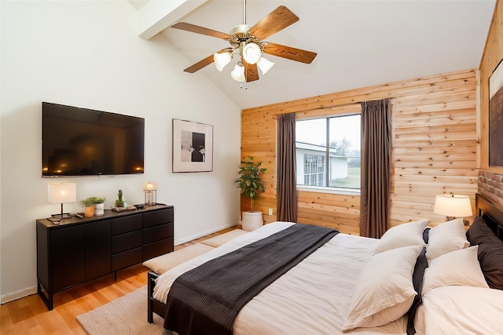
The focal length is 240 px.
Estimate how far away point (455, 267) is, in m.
1.341
